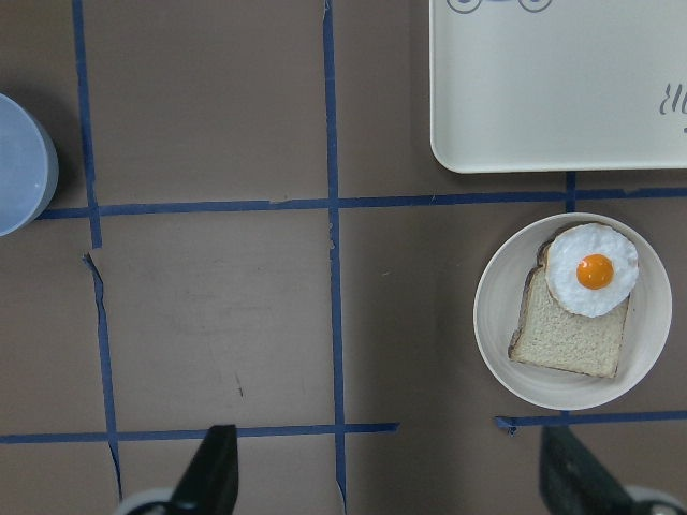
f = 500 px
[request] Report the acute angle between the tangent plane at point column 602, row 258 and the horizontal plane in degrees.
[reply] 14 degrees
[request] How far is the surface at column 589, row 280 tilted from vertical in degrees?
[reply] 82 degrees
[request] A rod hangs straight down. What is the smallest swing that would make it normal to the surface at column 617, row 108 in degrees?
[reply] 1 degree
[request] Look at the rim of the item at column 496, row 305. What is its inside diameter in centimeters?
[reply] 19 cm
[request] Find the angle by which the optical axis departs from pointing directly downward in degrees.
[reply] 6 degrees
